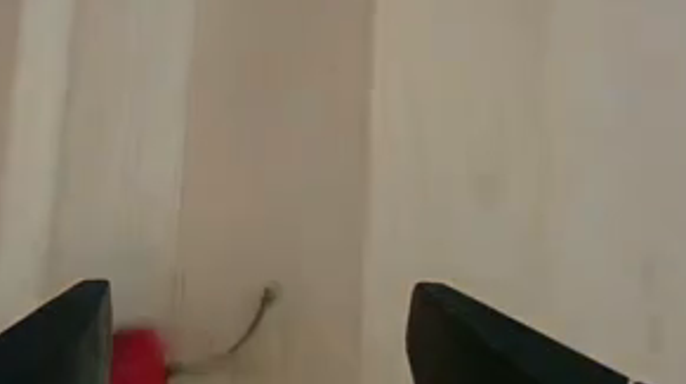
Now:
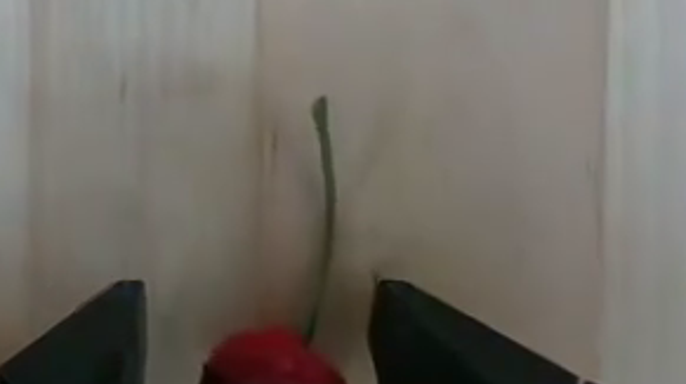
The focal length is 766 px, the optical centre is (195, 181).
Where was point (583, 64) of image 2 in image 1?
[347, 272]
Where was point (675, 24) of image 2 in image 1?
[394, 256]
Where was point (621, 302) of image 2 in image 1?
out of view
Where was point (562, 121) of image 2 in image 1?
[335, 301]
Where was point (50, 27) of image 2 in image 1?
[64, 221]
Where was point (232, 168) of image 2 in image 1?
[155, 310]
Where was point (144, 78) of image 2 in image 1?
[113, 255]
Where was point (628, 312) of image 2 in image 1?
out of view
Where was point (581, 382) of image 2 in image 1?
on the gripper
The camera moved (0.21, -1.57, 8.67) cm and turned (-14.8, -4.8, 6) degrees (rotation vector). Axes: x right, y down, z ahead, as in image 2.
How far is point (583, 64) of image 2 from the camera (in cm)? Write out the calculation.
Match in image 1: (347, 272)
Lens distortion: small
Without the rotation = (347, 272) rotated by (14.8, 4.8, -6) degrees = (415, 53)
Parallax in x = 415 − 583 = -168 px
Pixels from centre = 415 − 195 = 220 px
Depth = (focal length × move right − pixels from centre × move ahead) / parallax = (766 × 0.21 − 220 × 8.67) / (-168) = (160.86 − 1907.4) / (-168) = -1746.54 / (-168) = 10.4 cm
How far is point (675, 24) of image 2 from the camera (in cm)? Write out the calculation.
Match in image 1: (394, 256)
Lens distortion: small
Without the rotation = (394, 256) rotated by (14.8, 4.8, -6) degrees = (464, 31)
Parallax in x = 464 − 675 = -211 px
Pixels from centre = 464 − 195 = 269 px
Depth = (focal length × move right − pixels from centre × move ahead) / parallax = (766 × 0.21 − 269 × 8.67) / (-211) = (160.86 − 2332.23) / (-211) = -2171.37 / (-211) = 10.3 cm
